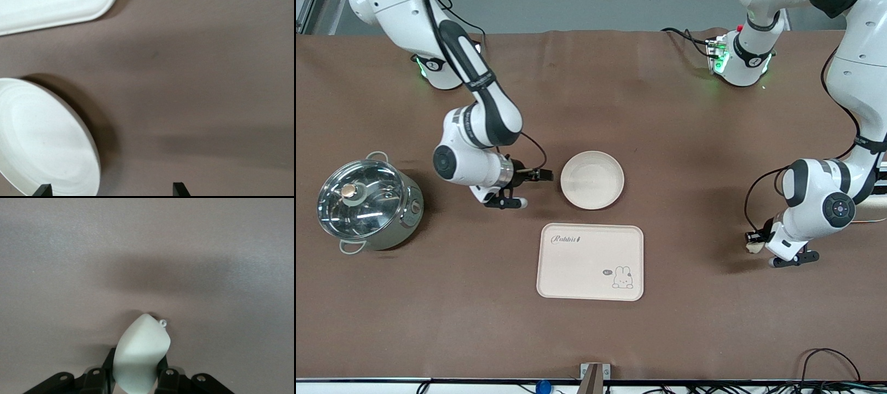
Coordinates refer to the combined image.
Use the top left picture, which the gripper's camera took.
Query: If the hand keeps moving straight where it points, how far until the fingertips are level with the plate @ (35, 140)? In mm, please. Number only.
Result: 128
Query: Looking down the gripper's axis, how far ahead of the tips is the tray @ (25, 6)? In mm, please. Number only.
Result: 59
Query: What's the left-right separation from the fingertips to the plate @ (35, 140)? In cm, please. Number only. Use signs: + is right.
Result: -11.8
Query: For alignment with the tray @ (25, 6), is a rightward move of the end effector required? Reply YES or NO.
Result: NO
